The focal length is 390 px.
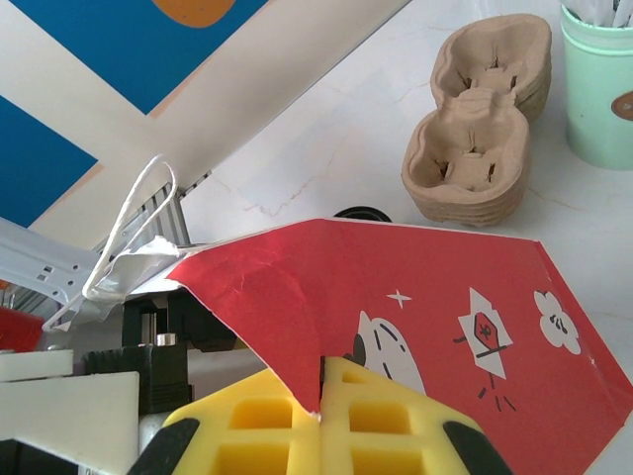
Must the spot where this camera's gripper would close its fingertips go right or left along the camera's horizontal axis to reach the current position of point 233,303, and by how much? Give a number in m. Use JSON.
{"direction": "left", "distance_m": 0.019}

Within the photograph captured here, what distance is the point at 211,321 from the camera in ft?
0.496

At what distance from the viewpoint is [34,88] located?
594mm

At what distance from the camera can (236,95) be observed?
0.733 meters

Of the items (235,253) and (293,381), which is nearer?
(293,381)

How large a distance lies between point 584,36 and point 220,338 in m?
0.321

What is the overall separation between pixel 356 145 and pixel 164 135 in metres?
0.383

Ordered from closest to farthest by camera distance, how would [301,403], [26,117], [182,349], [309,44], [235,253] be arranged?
1. [301,403]
2. [235,253]
3. [182,349]
4. [26,117]
5. [309,44]

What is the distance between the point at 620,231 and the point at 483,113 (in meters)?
0.158

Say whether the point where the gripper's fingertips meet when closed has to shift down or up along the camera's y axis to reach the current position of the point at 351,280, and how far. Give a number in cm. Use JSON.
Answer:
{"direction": "up", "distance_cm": 2.0}

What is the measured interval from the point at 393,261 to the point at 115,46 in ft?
2.124

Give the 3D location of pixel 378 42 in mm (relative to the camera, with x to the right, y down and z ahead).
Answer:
(108, -331, 654)

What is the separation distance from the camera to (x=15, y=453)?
4.92 inches

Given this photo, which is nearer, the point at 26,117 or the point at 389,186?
the point at 389,186

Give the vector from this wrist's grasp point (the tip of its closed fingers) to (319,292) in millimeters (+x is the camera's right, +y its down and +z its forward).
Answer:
(0, -18, 14)

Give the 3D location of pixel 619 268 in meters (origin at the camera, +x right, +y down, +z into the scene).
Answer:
(0.258, 0.026, 0.325)

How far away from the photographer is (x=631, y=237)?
0.331 m

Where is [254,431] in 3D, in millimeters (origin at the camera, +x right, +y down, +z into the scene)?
(-10, 31, 62)

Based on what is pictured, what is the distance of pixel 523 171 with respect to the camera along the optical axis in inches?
12.81

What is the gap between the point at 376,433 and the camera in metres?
0.061

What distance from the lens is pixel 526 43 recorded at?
0.378 m

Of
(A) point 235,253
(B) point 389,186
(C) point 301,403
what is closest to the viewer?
(C) point 301,403

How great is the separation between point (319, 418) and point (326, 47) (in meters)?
0.788

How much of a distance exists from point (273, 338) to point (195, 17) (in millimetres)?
683

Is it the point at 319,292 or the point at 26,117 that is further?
the point at 26,117

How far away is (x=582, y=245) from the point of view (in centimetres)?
34.8

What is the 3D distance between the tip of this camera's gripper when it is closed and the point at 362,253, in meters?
0.053
